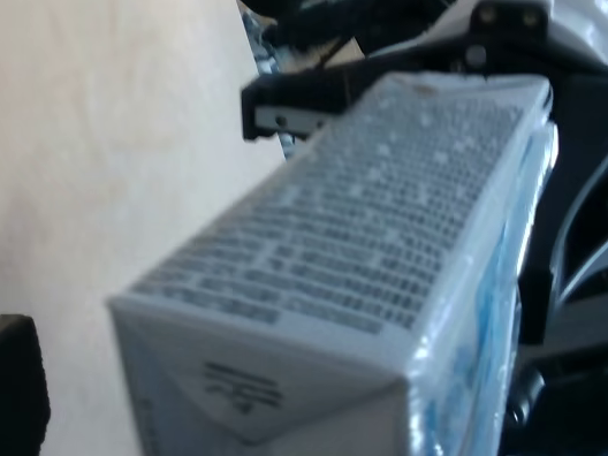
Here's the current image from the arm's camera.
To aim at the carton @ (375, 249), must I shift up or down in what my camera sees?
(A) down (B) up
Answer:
(B)
